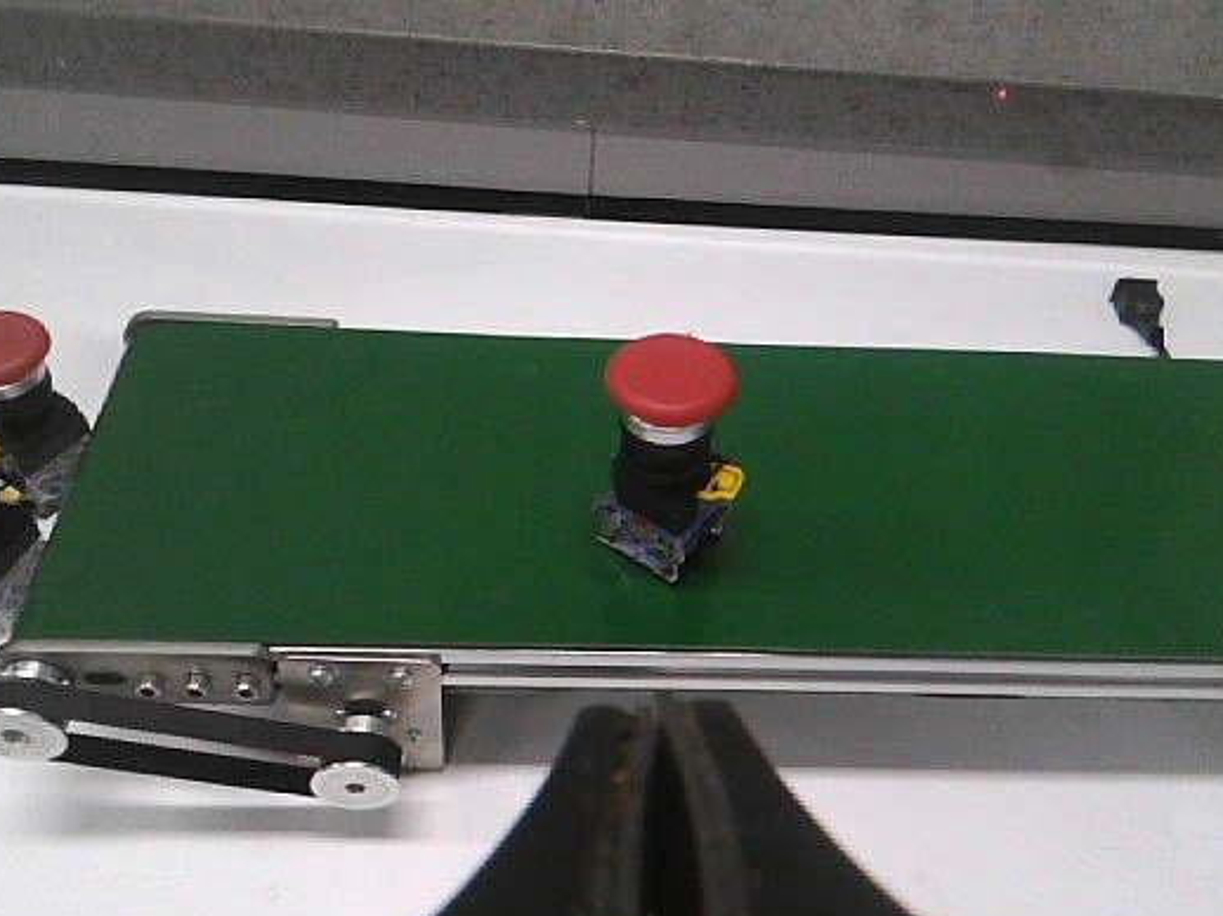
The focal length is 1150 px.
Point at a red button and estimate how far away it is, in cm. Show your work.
Position in the image: (671, 378)
Opposite edges: (607, 380), (735, 380)
Size in the image = 735 - 607 = 128 px
True size: about 3.7 cm
Depth = focal length * true size / size in the image = 1150 * 3.7 / 128 = 33.2 cm
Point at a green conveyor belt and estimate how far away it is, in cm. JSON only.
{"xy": [303, 485], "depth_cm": 39.7}
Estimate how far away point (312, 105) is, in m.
0.584
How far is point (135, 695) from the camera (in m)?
0.356
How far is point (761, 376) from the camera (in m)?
0.454
